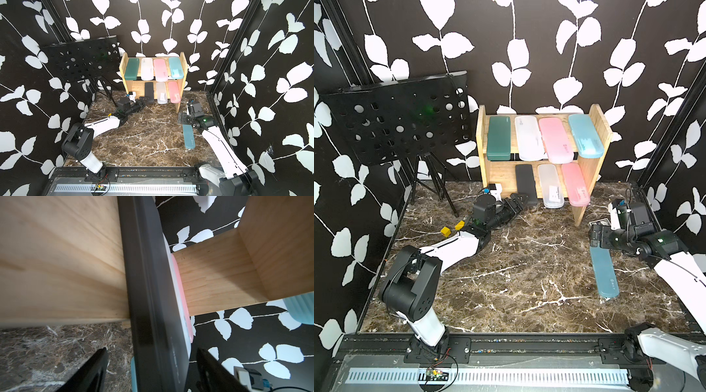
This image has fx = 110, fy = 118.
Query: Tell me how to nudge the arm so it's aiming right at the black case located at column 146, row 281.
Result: 0.6 centimeters left, 6.0 centimeters up
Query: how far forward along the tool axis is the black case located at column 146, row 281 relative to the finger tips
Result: roughly 0.7 centimeters
